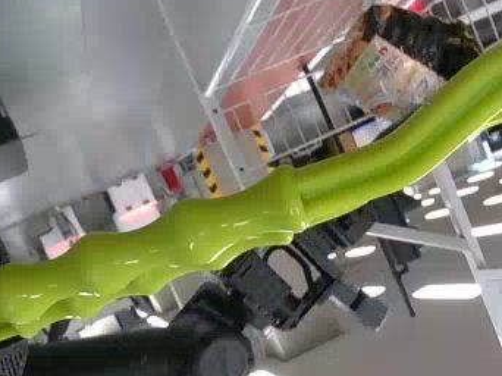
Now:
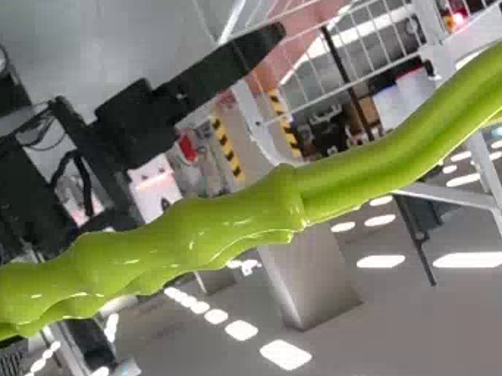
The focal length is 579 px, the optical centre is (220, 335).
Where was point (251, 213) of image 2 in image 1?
moved
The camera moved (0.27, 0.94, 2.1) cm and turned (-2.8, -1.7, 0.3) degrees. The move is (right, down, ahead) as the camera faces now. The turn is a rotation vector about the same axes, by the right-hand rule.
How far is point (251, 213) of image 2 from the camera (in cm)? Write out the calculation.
In image 1: it moved, so can't triangulate
Depth by eye ≈ 12.3 cm
